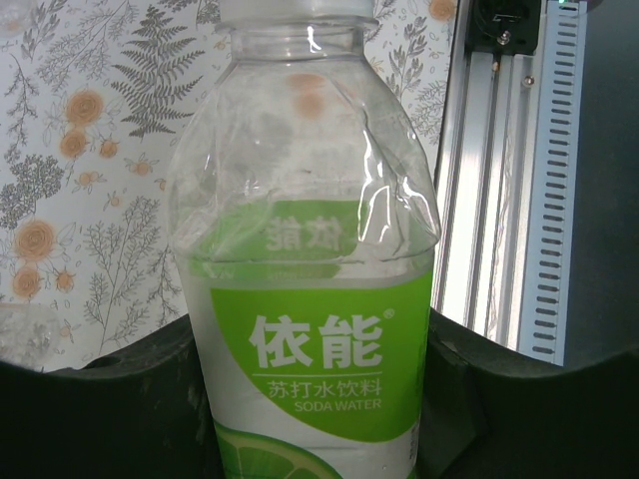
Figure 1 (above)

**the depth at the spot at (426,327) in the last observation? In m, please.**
0.085 metres.

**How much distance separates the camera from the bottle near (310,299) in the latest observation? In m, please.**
0.072 metres.

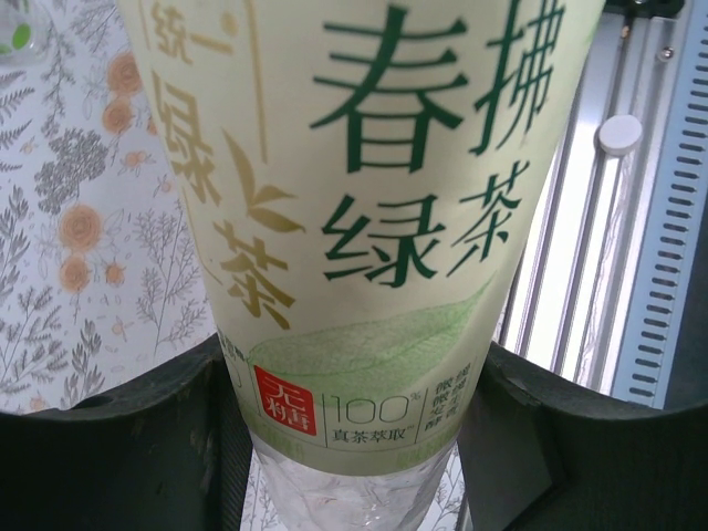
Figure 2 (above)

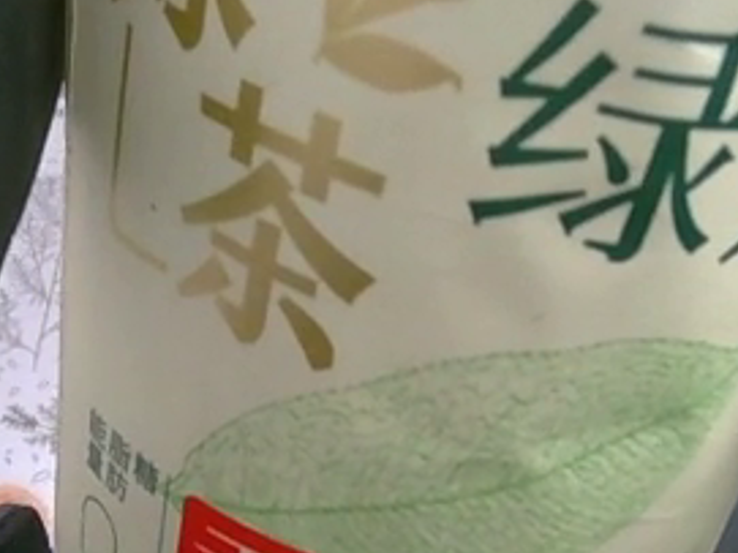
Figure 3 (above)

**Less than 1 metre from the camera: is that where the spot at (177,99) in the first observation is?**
Yes.

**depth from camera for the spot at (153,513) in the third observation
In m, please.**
0.077 metres.

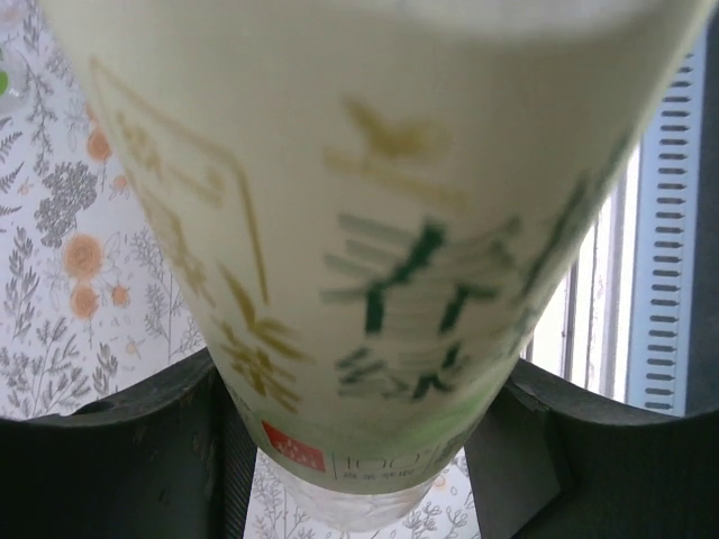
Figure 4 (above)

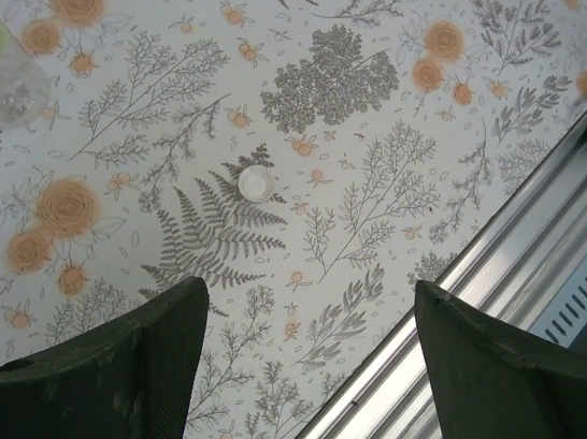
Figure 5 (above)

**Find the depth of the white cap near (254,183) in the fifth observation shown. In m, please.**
0.348 metres.

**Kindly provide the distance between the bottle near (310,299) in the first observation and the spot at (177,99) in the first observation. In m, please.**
0.400 metres.

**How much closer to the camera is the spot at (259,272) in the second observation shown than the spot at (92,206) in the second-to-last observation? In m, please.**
0.346 metres.

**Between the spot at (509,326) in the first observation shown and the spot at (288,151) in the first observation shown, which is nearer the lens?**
The spot at (288,151) in the first observation shown.

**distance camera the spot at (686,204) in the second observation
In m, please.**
0.347 metres.

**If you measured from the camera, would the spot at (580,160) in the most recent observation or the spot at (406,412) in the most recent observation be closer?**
The spot at (406,412) in the most recent observation.

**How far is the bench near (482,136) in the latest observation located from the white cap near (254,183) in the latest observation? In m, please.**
0.220 metres.

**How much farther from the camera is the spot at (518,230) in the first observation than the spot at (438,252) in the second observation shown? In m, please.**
0.308 metres.

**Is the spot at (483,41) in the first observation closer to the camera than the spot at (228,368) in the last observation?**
No.

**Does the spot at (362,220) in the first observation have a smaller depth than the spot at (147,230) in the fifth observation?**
Yes.

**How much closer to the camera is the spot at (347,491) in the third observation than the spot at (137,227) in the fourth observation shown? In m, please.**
0.330 metres.

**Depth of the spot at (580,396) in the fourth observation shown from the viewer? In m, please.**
0.082 metres.

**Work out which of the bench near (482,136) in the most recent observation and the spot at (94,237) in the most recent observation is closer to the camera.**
The spot at (94,237) in the most recent observation.

